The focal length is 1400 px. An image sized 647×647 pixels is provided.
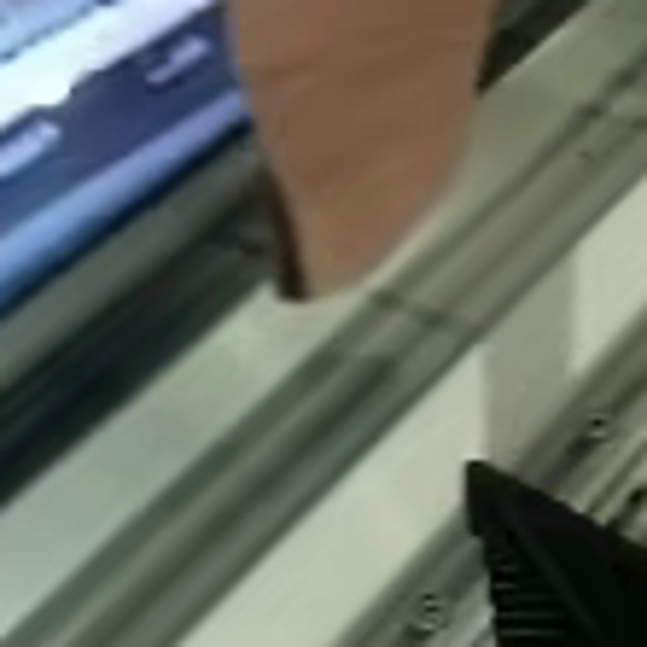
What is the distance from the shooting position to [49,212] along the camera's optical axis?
232 millimetres

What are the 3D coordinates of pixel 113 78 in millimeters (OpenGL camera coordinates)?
(-35, 41, -233)

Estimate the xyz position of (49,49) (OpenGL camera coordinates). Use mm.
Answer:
(-44, 44, -222)

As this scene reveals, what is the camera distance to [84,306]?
0.797ft

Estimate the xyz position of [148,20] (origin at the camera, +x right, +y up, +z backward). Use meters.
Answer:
(-0.030, 0.052, -0.235)

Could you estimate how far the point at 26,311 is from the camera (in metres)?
0.234

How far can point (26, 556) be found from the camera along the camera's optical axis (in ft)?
0.808

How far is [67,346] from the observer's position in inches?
9.54

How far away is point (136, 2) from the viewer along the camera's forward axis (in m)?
0.232

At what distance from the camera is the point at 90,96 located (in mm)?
231

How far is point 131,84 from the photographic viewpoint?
0.237 metres

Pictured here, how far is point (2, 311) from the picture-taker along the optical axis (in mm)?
230

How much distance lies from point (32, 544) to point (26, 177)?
0.067 meters
